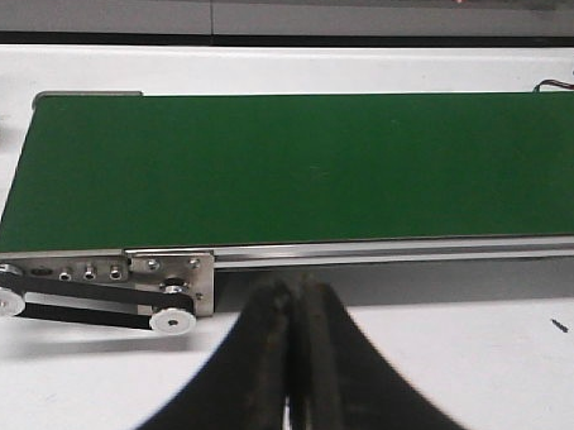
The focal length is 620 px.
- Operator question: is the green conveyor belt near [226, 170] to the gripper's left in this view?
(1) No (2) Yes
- (2)
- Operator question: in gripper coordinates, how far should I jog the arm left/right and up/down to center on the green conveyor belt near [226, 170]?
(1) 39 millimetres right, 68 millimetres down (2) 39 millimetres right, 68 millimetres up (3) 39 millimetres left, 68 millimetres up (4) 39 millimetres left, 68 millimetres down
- (4)
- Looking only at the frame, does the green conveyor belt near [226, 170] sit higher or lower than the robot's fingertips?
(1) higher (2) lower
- (1)
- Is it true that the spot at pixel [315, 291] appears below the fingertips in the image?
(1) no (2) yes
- (1)
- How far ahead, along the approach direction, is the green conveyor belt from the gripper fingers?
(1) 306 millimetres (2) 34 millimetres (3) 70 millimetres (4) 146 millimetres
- (1)
